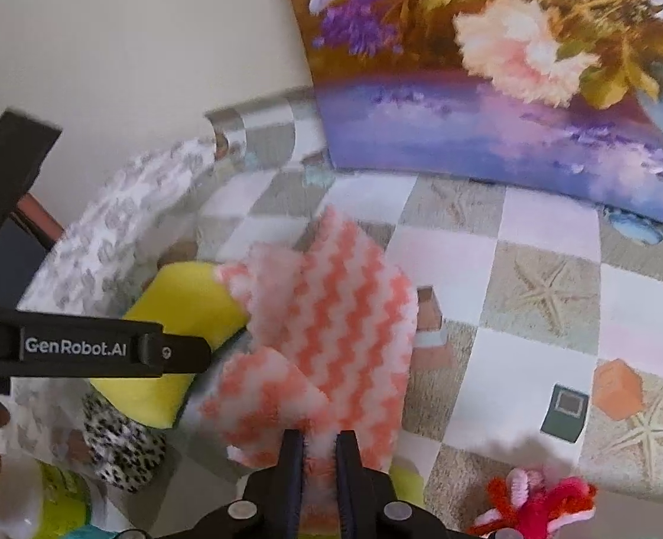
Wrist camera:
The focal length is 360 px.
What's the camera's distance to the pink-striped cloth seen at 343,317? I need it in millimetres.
156 mm.
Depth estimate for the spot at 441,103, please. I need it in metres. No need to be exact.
0.22 m.
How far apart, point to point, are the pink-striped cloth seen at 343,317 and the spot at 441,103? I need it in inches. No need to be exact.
7 in.
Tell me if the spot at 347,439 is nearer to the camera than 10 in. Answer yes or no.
Yes.
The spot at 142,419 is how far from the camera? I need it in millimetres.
154 mm.
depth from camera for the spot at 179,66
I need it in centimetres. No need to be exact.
40 cm.
